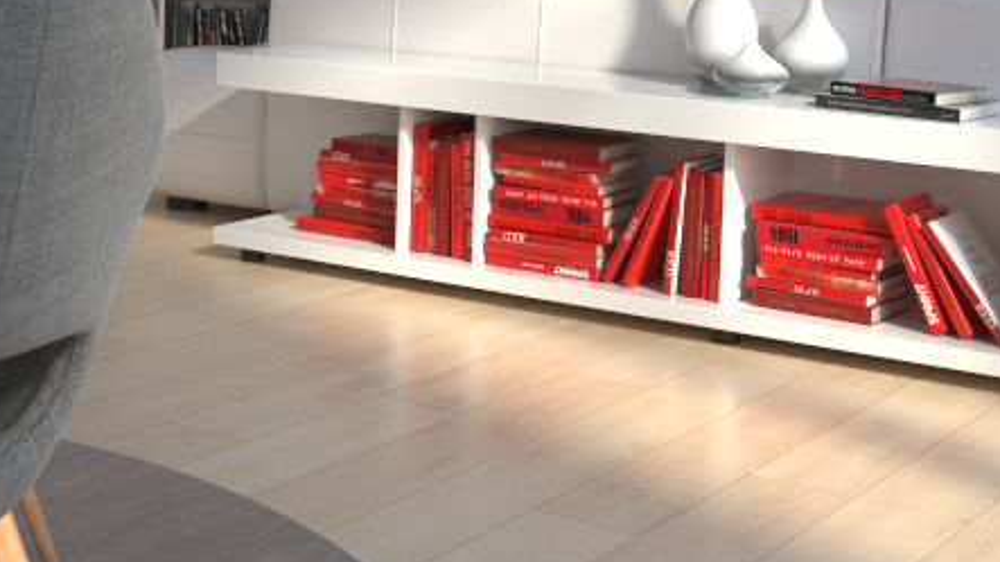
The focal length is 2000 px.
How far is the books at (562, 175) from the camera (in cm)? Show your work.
Edges: (491, 167), (632, 177)
True size ~ 31.2 cm
Size in pixels = sqrt((632 - 491)**2 + (177 - 167)**2) = 141 px
Depth = focal length * true size / size in pixels = 2000 * 31.2 / 141 = 442.6 cm
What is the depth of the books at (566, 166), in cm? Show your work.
Edges: (494, 164), (639, 165)
True size ~ 32.0 cm
Size in pixels = sqrt((639 - 494)**2 + (165 - 164)**2) = 145 px
Depth = focal length * true size / size in pixels = 2000 * 32.0 / 145 = 441.4 cm
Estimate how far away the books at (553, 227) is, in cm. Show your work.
Edges: (487, 222), (614, 239)
True size ~ 28.4 cm
Size in pixels = sqrt((614 - 487)**2 + (239 - 222)**2) = 128 px
Depth = focal length * true size / size in pixels = 2000 * 28.4 / 128 = 443.8 cm
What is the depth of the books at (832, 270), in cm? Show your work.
Edges: (758, 264), (904, 271)
True size ~ 29.6 cm
Size in pixels = sqrt((904 - 758)**2 + (271 - 264)**2) = 146 px
Depth = focal length * true size / size in pixels = 2000 * 29.6 / 146 = 405.5 cm
